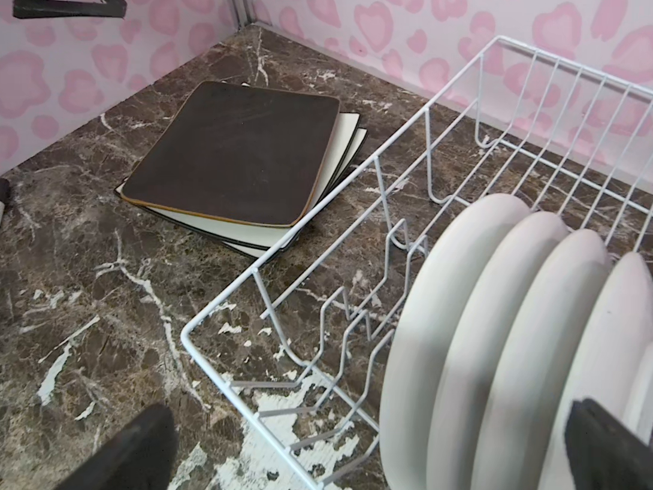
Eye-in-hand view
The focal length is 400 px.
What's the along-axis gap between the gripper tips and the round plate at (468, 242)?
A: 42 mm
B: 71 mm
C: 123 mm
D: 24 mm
C
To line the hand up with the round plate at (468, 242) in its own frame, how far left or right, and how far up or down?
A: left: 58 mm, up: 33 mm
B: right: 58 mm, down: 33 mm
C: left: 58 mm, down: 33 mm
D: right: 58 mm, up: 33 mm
B
